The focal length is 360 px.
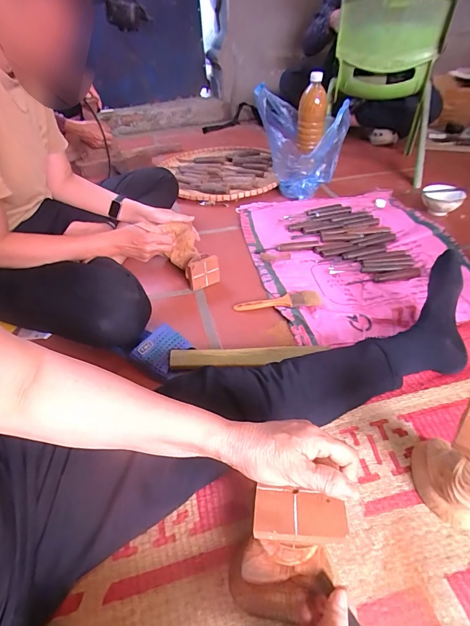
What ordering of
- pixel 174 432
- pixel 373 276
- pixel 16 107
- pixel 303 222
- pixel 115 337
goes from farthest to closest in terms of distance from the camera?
pixel 303 222 > pixel 373 276 > pixel 16 107 > pixel 115 337 > pixel 174 432

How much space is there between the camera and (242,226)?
1021mm

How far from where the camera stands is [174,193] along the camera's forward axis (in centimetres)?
100.6

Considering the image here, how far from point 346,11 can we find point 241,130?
70.0cm

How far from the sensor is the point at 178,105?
1.698 meters

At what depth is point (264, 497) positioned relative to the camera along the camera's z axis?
12.56 inches

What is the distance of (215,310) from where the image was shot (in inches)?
30.40

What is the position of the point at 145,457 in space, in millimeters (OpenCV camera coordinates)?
(-104, 166, 408)

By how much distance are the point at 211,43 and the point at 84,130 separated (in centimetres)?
80.3

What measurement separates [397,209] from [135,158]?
946 millimetres

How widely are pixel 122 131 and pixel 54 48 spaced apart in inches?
49.53

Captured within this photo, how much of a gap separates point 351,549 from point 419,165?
3.957 feet

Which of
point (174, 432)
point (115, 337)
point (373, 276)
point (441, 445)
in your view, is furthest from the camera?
point (373, 276)

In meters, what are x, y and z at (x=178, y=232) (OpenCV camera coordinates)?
(-0.137, -0.194, 0.867)

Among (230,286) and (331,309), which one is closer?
(331,309)

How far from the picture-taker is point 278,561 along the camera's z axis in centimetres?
37.8

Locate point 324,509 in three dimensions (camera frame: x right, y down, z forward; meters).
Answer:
(0.078, 0.171, 0.311)

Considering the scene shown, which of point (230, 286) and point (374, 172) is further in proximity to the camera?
point (374, 172)

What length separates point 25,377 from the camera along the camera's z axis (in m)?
0.304

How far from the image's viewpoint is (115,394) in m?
0.334

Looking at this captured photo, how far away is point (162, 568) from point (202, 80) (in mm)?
1943

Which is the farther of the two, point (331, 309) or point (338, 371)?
point (331, 309)

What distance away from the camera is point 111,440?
1.098 ft
